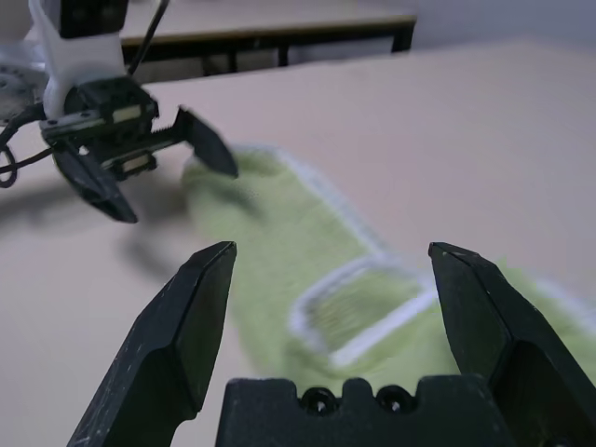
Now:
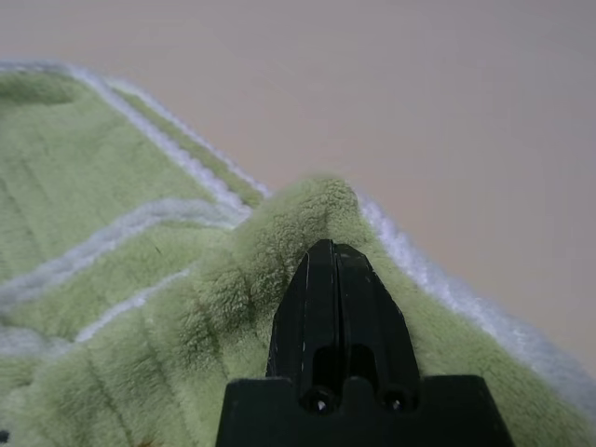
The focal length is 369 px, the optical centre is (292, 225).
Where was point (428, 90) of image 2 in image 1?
[527, 219]
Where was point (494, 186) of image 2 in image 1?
[573, 305]
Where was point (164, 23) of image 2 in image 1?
[319, 118]
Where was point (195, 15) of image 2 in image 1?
[342, 116]
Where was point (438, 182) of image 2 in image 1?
[529, 291]
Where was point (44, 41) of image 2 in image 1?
[232, 115]
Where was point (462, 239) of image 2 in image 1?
hidden
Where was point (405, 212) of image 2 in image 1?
hidden
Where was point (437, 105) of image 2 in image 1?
[533, 233]
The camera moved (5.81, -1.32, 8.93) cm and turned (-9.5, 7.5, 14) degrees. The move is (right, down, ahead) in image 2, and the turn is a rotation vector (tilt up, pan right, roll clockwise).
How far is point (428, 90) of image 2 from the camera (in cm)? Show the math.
Match in image 1: (527, 219)
Lens distortion: small
Without the rotation = (527, 219) rotated by (9.5, -7.5, -14) degrees = (455, 111)
Disparity in x = 455 - 428 = 27 px
Pixels from centre = 455 - 292 = 163 px
Depth = (focal length * move right - pixels from centre * move ahead) / disparity = (369 * 5.81 - 163 * 8.93) / 27 = (2143.89 - 1455.59) / 27 = 688.3 / 27 = 25.5 cm
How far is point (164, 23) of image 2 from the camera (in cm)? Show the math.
Match in image 1: (319, 118)
Lens distortion: small
Without the rotation = (319, 118) rotated by (9.5, -7.5, -14) degrees = (235, 50)
Disparity in x = 235 - 164 = 71 px
Pixels from centre = 235 - 292 = -57 px
Depth = (focal length * move right - pixels from centre * move ahead) / disparity = (369 * 5.81 - (-57) * 8.93) / 71 = (2143.89 - (-509.01)) / 71 = 2652.9 / 71 = 37.4 cm
